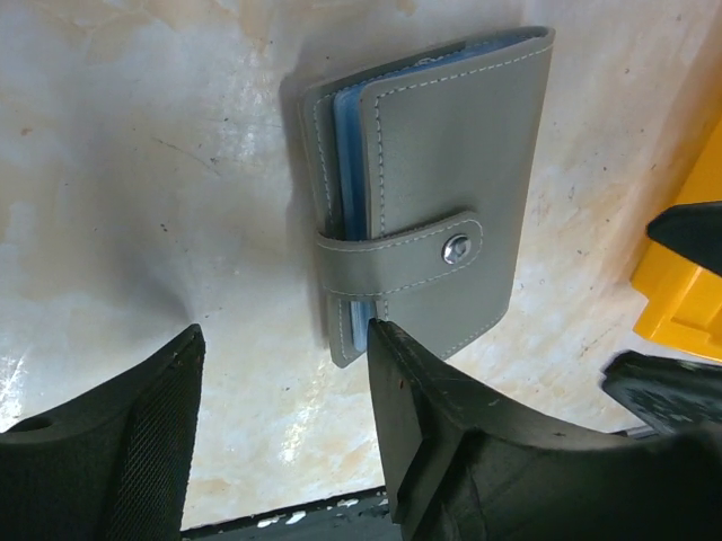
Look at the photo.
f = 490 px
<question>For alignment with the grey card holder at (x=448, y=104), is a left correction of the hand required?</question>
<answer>Nope</answer>
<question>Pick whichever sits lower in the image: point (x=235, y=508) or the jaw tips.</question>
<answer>Point (x=235, y=508)</answer>
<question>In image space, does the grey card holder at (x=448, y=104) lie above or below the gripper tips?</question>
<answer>Above</answer>
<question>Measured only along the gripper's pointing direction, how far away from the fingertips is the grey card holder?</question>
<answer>3.3cm</answer>
